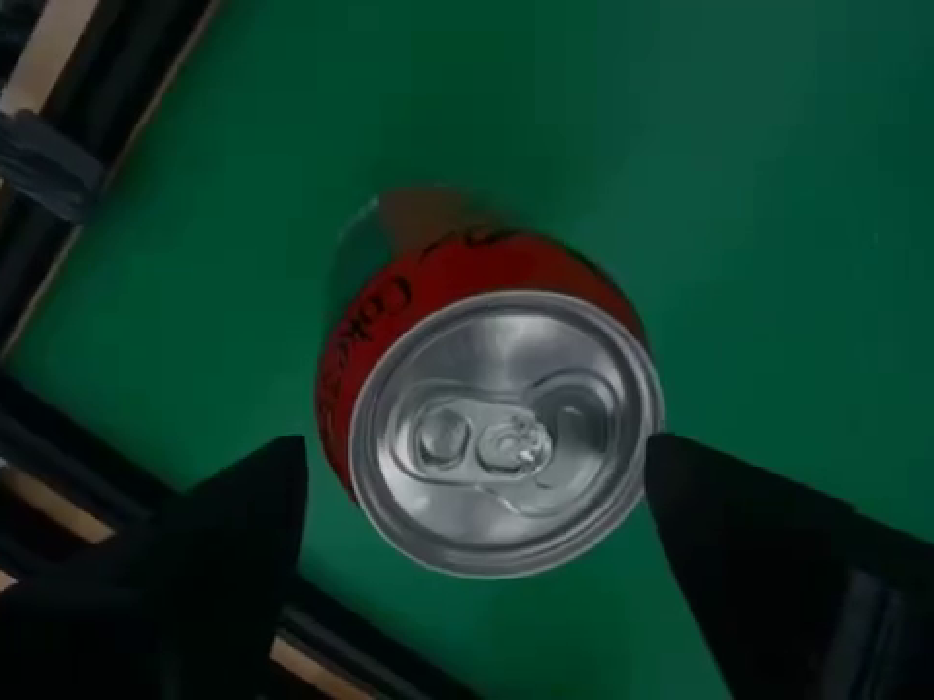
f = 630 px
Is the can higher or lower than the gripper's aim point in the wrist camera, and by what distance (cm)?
up 0.7
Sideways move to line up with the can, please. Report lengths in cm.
right 0.4
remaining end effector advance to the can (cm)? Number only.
0.8
